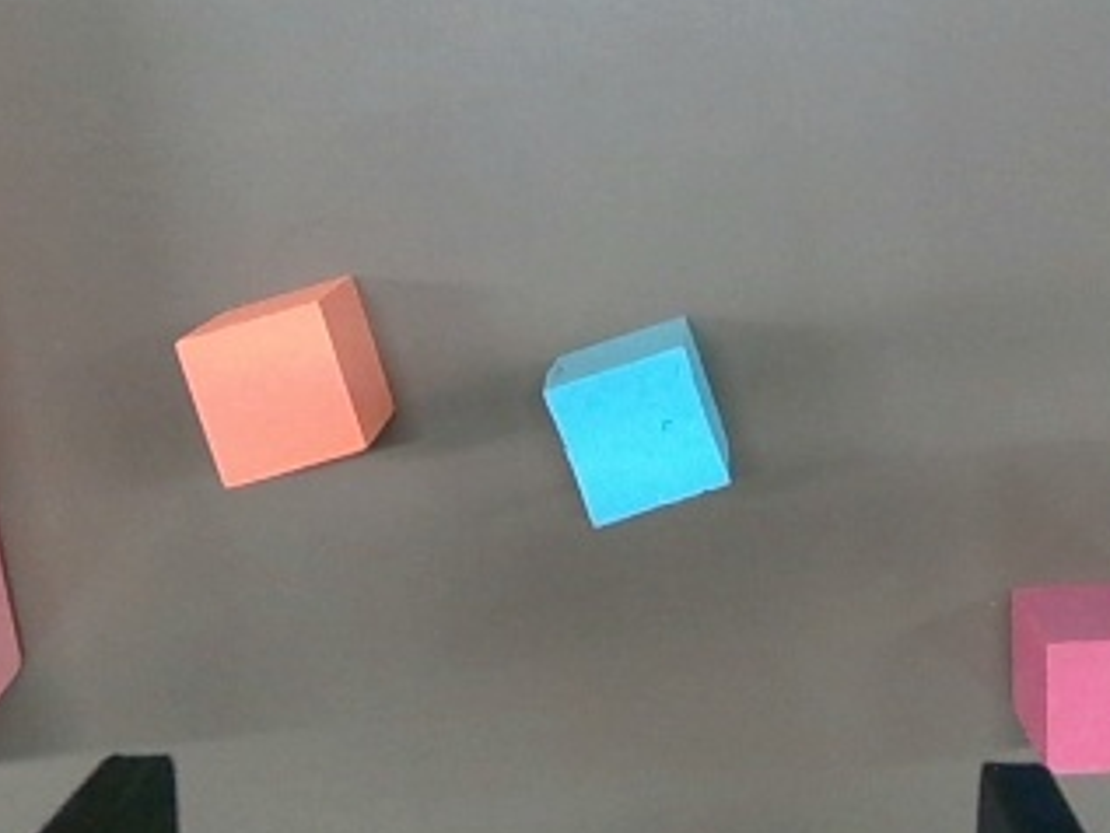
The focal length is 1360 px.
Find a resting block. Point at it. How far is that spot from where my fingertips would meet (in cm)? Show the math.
Where the fingertips would meet: pixel (584, 794), depth ≈ 16.4 cm
Resting block: pixel (632, 397), depth ≈ 51.6 cm
Ahead = object depth − fingertip depth = 51.6 − 16.4 = 35.2 cm
Right of the fingertips ≈ -0.4 cm
Down from the fingertips ≈ -1.8 cm
Straight-line distance = √(ahead² + right² + down²) = √(35.2² + (-0.4)² + (-1.8)²) = 35.2 cm
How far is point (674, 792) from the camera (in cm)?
61.8
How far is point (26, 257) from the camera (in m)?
0.575
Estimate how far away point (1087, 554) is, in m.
0.599
